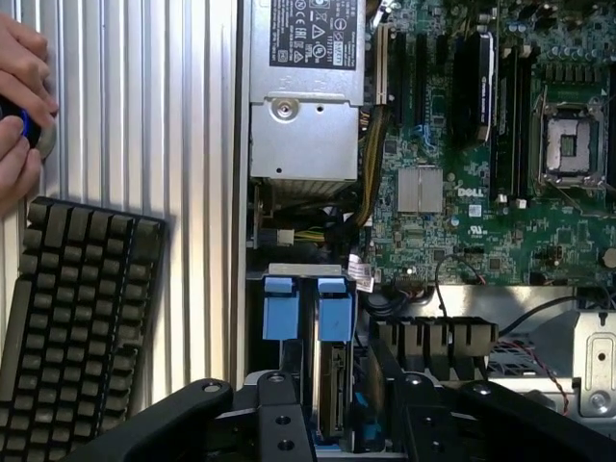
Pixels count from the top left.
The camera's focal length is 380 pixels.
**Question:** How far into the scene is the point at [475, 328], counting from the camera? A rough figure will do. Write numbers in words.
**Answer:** thirty-one centimetres

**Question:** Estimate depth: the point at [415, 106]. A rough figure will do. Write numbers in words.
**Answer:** thirty-seven centimetres

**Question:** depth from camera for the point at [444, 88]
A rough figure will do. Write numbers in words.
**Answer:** thirty-seven centimetres

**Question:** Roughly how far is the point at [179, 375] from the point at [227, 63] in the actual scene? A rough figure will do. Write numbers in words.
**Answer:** thirty-three centimetres

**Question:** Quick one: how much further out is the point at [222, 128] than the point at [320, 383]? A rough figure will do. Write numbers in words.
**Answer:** fourteen centimetres

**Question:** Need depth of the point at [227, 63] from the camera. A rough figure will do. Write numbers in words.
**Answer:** thirty-eight centimetres

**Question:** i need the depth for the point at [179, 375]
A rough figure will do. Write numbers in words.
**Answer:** thirty-nine centimetres

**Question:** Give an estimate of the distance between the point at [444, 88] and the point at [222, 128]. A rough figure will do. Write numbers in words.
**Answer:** twenty-three centimetres

